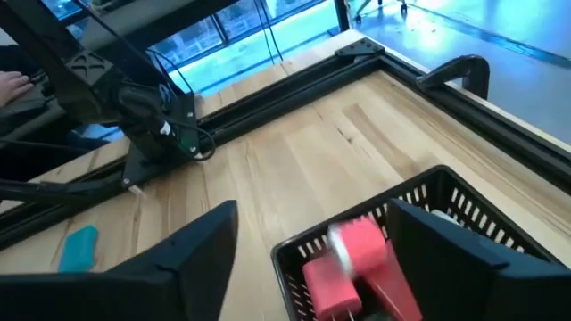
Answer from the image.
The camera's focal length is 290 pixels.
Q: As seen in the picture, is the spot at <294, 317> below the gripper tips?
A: Yes.
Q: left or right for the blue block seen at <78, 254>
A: Easy: left.
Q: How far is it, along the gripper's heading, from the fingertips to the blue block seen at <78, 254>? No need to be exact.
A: The blue block seen at <78, 254> is 20 cm ahead.
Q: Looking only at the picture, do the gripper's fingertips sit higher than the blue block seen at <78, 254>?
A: Yes.
